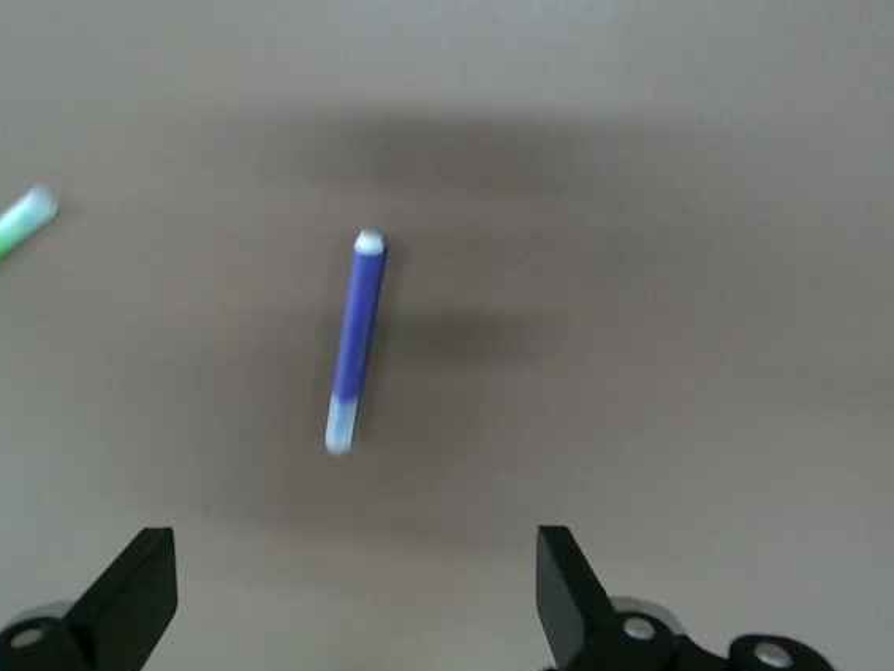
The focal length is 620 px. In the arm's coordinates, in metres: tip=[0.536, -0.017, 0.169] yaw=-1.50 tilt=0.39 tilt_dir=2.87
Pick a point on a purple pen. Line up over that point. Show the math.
Purple pen: at (367, 250)
Where the gripper would land: (419, 282)
Gap right in the picture ≈ -0.026 m
Gap up in the picture ≈ 0.019 m
Picture right, in the arm's axes = (cos(yaw), sin(yaw)) = (cos(-1.50), sin(-1.50)) = (0.071, -0.997)
Picture up, in the arm's axes = (-sin(yaw), cos(yaw)) = (0.997, 0.071)
Move = gap right × picture right + gap up × picture up = -0.026 × (0.071, -0.997) + 0.019 × (0.997, 0.071) = (0.017, 0.027) m
New position = tip + move = (0.536, -0.017) + (0.017, 0.027) = (0.553, 0.010) m
Length of the move = √(0.017² + 0.027²) = 0.032 m
Lined up before moving (within 0.02 m)? 0.032 ≥ 0.02, so no
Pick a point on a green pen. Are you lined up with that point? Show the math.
Green pen: at (30, 214)
Where the gripper would land: (419, 282)
Gap right in the picture ≈ -0.209 m
Gap up in the picture ≈ 0.035 m
Picture right, in the arm's axes = (cos(yaw), sin(yaw)) = (cos(-1.50), sin(-1.50)) = (0.071, -0.997)
Picture up, in the arm's axes = (-sin(yaw), cos(yaw)) = (0.997, 0.071)
Move = gap right × picture right + gap up × picture up = -0.209 × (0.071, -0.997) + 0.035 × (0.997, 0.071) = (0.020, 0.211) m
New position = tip + move = (0.536, -0.017) + (0.020, 0.211) = (0.556, 0.194) m
Length of the move = √(0.020² + 0.211²) = 0.212 m
Lined up (within 0.02 m)? 0.212 ≥ 0.02, so no
